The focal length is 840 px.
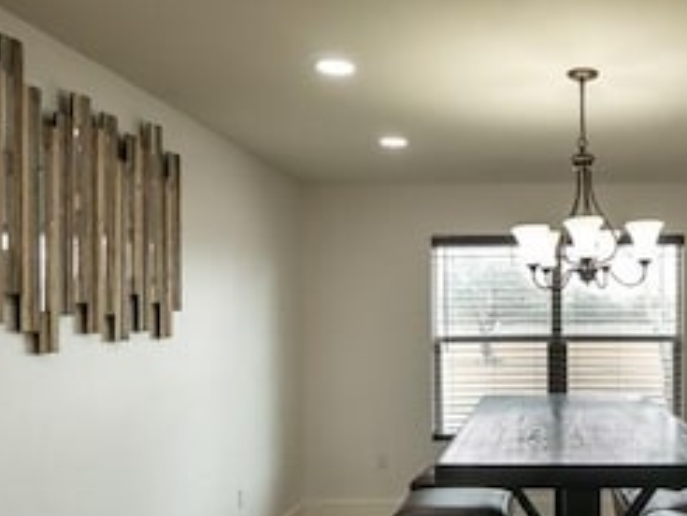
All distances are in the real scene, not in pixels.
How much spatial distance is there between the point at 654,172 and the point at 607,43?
8.05 ft

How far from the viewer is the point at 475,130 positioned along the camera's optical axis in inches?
162

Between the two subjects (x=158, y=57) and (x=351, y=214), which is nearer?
(x=158, y=57)

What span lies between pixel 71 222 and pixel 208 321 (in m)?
1.34

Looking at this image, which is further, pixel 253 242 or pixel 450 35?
pixel 253 242

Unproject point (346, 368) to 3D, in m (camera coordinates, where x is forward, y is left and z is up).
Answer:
(5.76, -0.05, -0.75)

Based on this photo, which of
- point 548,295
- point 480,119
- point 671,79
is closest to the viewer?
point 671,79

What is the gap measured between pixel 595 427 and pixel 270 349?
2743 millimetres

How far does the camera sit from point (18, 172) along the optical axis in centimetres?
287

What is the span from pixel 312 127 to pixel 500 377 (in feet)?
7.42

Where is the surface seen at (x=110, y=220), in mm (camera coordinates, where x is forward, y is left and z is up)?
(3420, 810, 121)

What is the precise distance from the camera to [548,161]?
4.81 metres

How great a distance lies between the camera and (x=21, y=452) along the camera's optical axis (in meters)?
2.88

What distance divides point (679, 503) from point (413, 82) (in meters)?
1.91

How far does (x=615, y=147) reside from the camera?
4.35 metres

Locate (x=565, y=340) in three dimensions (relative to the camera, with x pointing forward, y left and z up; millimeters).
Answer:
(5386, -1475, -543)

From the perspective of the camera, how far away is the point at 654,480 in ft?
6.62

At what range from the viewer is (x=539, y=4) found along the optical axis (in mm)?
2487

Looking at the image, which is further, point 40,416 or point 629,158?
point 629,158

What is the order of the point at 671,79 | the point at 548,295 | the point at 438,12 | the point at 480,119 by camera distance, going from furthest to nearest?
the point at 548,295
the point at 480,119
the point at 671,79
the point at 438,12

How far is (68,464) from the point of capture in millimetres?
3132

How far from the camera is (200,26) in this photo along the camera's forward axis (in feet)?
9.68

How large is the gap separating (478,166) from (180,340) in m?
2.03
